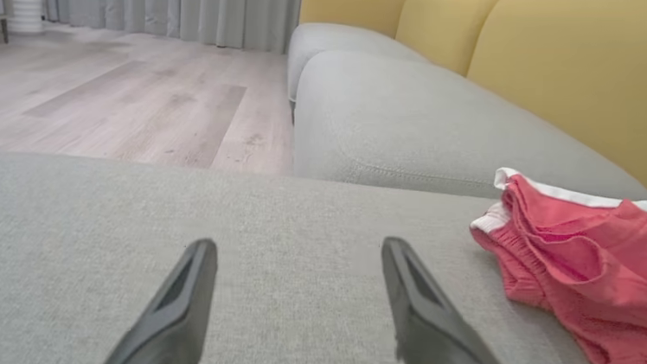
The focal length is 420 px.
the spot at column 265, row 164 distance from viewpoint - 55.5 inches.
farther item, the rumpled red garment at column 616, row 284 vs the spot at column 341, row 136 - The spot at column 341, row 136.
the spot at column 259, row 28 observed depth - 141.8 inches.
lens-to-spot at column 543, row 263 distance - 10.1 inches.
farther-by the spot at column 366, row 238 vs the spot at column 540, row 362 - 3.7 inches.
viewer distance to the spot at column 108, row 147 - 52.5 inches.
